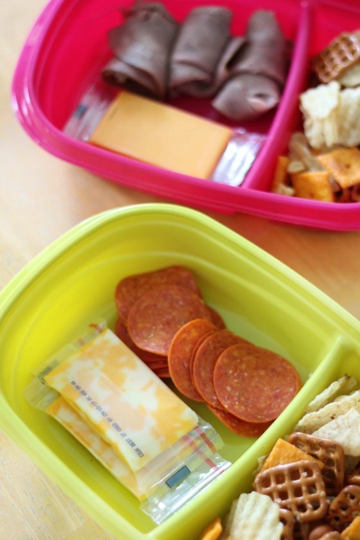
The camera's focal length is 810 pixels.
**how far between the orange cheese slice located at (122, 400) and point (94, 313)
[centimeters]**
5.9 cm

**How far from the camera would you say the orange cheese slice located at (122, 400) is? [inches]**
15.2 in

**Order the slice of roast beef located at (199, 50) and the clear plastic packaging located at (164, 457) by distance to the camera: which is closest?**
The clear plastic packaging

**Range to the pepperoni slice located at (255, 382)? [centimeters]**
39.9 cm

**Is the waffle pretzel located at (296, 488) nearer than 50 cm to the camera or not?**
Yes

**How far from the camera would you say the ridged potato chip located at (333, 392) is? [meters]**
0.370 m

